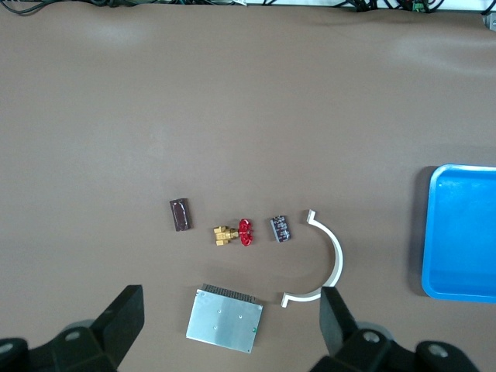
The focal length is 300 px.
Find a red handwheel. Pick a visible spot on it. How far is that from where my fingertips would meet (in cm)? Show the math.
Where the fingertips would meet: pixel (231, 302), depth ≈ 16.4 cm
Red handwheel: pixel (245, 225), depth ≈ 57.0 cm
Ahead = object depth - fingertip depth = 57.0 - 16.4 = 40.6 cm
Right of the fingertips ≈ 0.0 cm
Down from the fingertips ≈ 0.6 cm
Straight-line distance = √(ahead² + right² + down²) = √(40.6² + 0.0² + 0.6²) = 40.6 cm
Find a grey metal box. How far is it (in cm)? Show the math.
Position in the image: (225, 319)
Opposite edges: (192, 310), (257, 326)
Size in pixels = √((257 - 192)² + (326 - 310)²) = 67 px
Actual size ≈ 12.7 cm
Distance = focal length · actual size / size in pixels = 300 · 12.7 / 67 = 56.9 cm
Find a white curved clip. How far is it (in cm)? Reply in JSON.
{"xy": [314, 294], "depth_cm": 59.0}
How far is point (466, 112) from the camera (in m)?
0.60
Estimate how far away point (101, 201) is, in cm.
60.6
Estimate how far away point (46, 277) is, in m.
0.61
